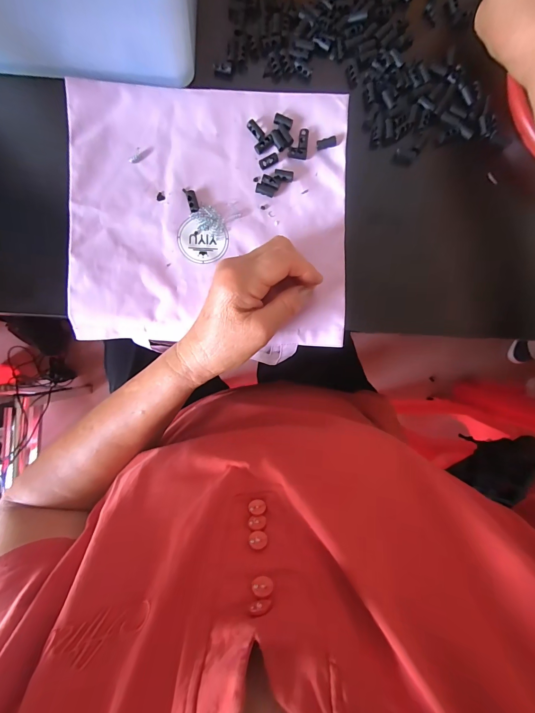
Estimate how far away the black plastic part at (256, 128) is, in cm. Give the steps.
Edges: (248, 120), (263, 139)
True size ~ 2.3 cm
Apparent size = sqrt((263 - 248)**2 + (139 - 120)**2) = 24 px
Focal length ~ 310 px
Distance = focal length * true size / apparent size = 310 * 2.3 / 24 = 29.7 cm
